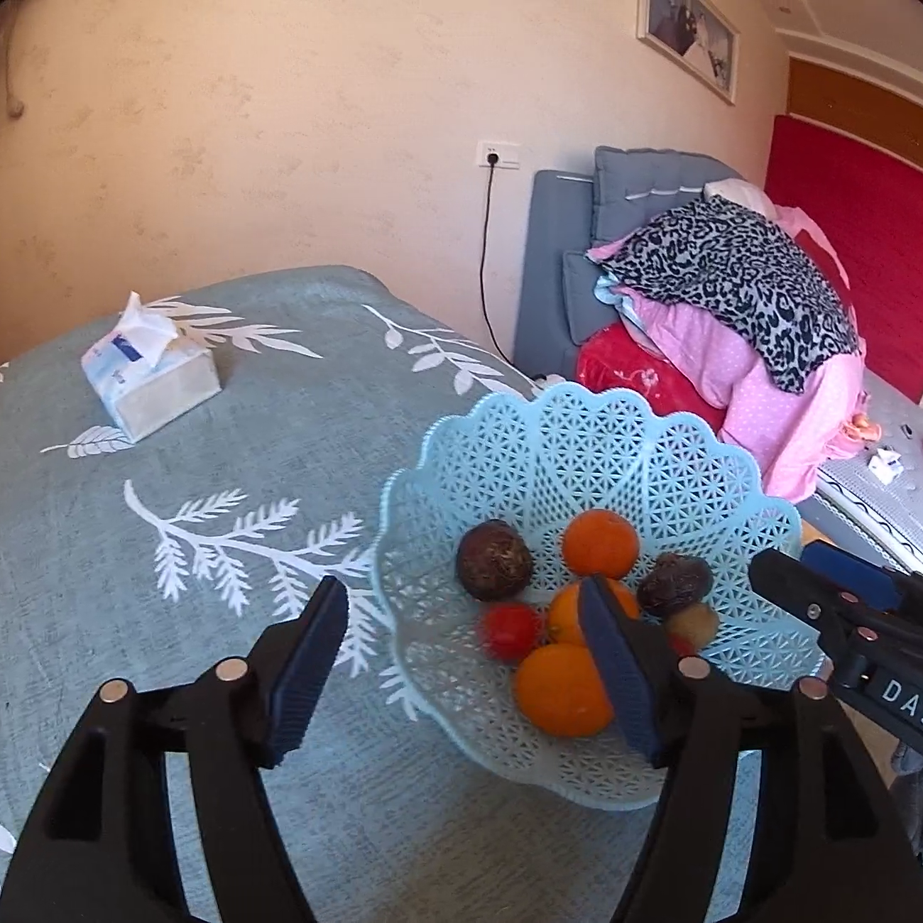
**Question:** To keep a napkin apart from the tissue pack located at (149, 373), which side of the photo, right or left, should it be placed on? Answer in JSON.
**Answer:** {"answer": "right"}

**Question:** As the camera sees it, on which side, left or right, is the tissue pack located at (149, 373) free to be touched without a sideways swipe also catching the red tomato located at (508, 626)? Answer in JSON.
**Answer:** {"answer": "left"}

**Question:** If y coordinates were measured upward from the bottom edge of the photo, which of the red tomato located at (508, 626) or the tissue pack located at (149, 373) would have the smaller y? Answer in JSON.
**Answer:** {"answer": "the red tomato"}

